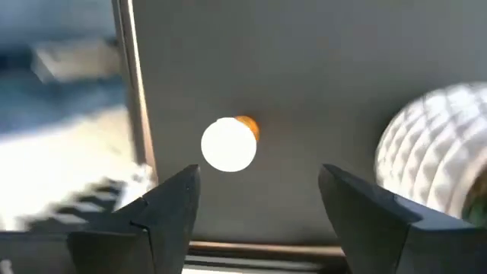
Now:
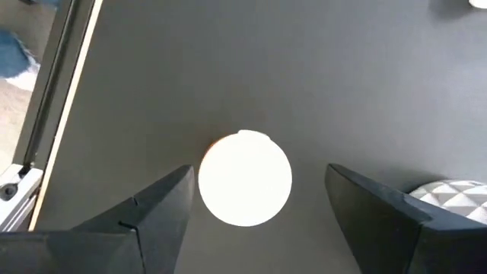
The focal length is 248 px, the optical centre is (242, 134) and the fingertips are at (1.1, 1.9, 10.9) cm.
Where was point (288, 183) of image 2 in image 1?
[252, 142]
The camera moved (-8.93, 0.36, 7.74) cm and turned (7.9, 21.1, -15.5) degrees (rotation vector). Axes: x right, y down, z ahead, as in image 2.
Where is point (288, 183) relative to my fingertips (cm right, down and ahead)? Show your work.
In image 1: (252, 142)
Lens distortion: small
Without the rotation = (252, 142) rotated by (-7.9, -21.1, 15.5) degrees = (150, 168)
Disparity in x = 150 - 288 = -138 px
Pixels from centre = 150 - 242 = -92 px
Depth = (focal length · move right - pixels from centre · move ahead) / disparity = (248 · (-8.93) - (-92) · 7.74) / (-138) = (-2214.64 - (-712.08)) / (-138) = -1502.56 / (-138) = 10.9 cm
Right of the camera = (x - centre x) · depth / focal length = (288 - 242) · 10.9 / 248 = 2.0 cm
Down from the camera = (y - centre y) · depth / focal length = (183 - 134) · 10.9 / 248 = 2.2 cm
Offset = (right, down, depth) - fingertips = (2.0, 2.2, 10.9) - (1.1, 1.9, 10.9) = (0.9, 0.3, 0.0) cm
Would the fingertips close on that exact spot? yes
